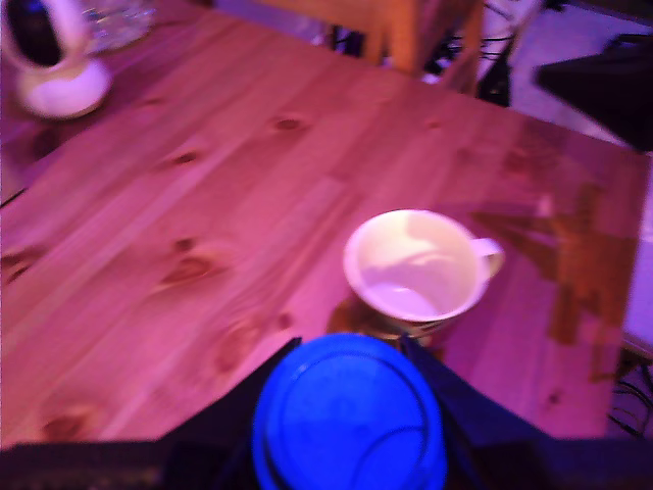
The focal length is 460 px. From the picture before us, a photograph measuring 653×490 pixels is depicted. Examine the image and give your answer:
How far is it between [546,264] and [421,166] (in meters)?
0.143

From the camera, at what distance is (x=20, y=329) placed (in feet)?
1.051

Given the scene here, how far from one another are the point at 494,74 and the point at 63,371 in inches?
64.01

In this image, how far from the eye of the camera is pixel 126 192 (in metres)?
0.407

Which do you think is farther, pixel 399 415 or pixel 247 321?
pixel 247 321

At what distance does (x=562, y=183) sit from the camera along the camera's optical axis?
439 millimetres

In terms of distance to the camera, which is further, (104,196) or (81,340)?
(104,196)

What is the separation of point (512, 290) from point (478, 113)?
0.230 meters

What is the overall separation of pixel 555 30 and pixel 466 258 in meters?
2.582

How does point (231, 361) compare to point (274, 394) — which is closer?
point (274, 394)

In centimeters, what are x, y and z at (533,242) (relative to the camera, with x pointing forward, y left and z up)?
(39.0, -17.4, 0.2)

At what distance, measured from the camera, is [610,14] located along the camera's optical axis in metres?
2.489

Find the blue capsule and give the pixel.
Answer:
[348,413]

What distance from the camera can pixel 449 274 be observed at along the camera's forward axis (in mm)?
309

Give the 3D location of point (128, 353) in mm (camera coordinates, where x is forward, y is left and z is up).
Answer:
(313, 132, -73)

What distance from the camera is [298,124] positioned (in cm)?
48.0

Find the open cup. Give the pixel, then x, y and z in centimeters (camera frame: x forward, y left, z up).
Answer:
[421, 266], at (32.3, -6.7, -1.5)

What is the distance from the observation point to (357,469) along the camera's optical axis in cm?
7.5

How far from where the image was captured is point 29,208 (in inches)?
15.32
